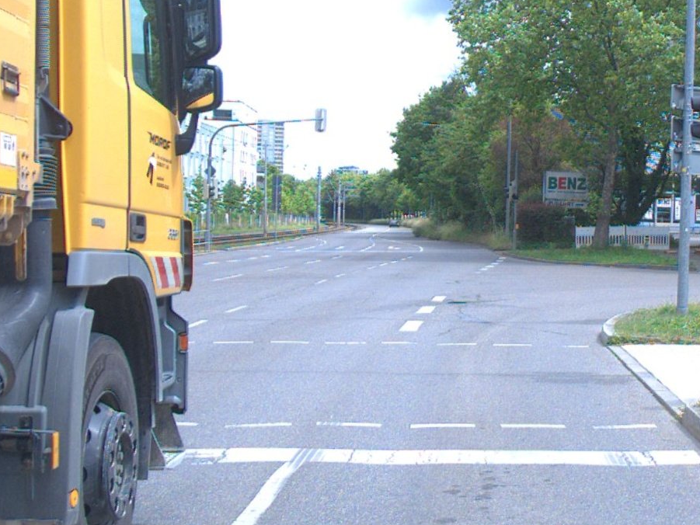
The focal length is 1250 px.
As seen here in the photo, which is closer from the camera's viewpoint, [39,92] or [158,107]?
[39,92]

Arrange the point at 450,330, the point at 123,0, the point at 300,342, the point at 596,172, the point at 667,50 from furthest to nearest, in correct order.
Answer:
the point at 596,172, the point at 667,50, the point at 450,330, the point at 300,342, the point at 123,0

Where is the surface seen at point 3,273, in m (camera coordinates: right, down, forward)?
(-1.24, 0.04, 4.73)

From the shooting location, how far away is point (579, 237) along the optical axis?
53498 mm

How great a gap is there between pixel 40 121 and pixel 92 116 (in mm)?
695

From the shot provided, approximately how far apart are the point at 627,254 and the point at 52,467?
148 ft

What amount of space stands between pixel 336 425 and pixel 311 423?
0.21 meters

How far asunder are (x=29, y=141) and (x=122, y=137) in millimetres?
1131

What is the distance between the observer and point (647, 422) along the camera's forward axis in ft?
32.1

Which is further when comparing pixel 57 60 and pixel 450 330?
pixel 450 330

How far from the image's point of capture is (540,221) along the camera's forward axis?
189 ft

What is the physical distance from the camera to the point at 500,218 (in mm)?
66520

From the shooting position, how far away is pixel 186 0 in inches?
244

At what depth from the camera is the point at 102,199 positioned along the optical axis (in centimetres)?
501

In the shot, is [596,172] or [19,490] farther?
[596,172]

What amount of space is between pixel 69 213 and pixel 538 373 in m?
8.63

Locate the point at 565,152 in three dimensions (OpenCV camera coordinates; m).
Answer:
(9.82, -4.79, 56.66)

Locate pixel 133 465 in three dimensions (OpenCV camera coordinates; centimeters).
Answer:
(-90, 81, 545)

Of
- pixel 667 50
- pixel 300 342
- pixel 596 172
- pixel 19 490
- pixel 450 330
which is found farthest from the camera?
pixel 596 172

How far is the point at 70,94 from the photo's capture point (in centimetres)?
491

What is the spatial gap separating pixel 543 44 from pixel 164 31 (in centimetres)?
4250

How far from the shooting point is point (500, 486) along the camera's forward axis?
741cm

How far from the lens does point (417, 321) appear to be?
19.1m
